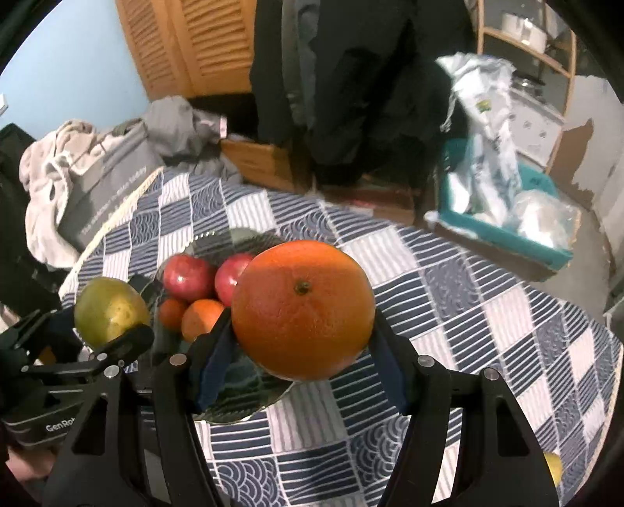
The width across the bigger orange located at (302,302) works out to 5.8 centimetres.
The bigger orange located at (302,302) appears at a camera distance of 8.4 centimetres.
